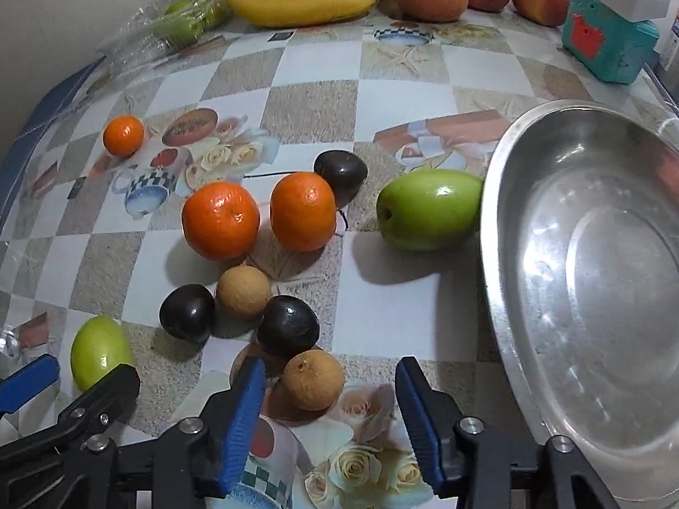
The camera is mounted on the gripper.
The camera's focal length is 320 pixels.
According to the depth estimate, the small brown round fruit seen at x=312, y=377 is 12.0 centimetres from the camera.
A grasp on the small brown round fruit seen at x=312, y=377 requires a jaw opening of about 2.4 centimetres.
